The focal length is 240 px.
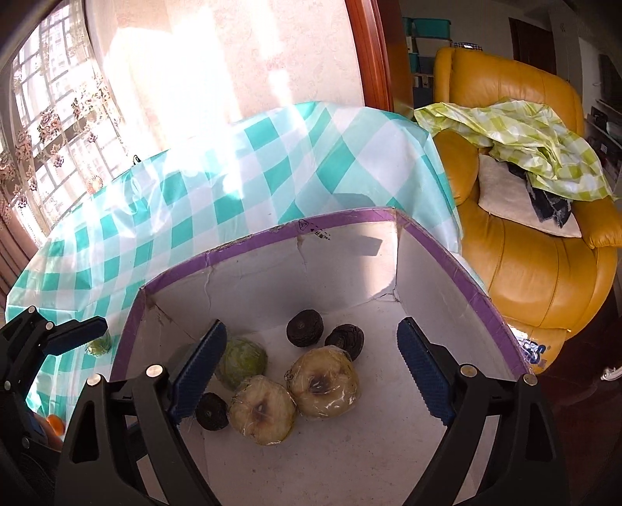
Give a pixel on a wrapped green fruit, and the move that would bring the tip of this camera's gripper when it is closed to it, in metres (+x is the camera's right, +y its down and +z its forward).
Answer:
(245,360), offset (-0.064, 0.059, 0.074)

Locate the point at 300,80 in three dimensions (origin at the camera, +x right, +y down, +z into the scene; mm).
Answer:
(-34, -502, 541)

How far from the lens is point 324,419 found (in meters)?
0.18

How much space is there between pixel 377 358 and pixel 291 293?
0.10 meters

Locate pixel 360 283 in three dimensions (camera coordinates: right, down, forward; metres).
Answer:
(0.049, 0.026, 0.239)

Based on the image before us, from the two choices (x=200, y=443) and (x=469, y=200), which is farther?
(x=469, y=200)

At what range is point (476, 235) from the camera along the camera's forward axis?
557mm

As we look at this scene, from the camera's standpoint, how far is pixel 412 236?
0.17 metres

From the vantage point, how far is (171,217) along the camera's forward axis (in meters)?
0.44

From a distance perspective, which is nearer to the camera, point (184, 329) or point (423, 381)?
point (423, 381)

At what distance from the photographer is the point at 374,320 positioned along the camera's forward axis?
237mm

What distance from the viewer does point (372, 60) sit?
1.281 ft

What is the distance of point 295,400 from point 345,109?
1.083ft

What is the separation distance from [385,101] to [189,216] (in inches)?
20.01

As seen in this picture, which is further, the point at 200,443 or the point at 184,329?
the point at 184,329

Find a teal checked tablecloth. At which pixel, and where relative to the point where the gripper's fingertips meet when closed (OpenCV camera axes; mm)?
[194, 187], offset (-246, -183, 311)

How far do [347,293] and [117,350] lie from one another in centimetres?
22.3

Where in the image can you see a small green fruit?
(99, 345)

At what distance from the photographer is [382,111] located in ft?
0.69

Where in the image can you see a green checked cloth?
(525,140)

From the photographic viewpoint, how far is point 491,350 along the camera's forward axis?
0.338 feet

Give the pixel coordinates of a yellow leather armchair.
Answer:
(544, 265)
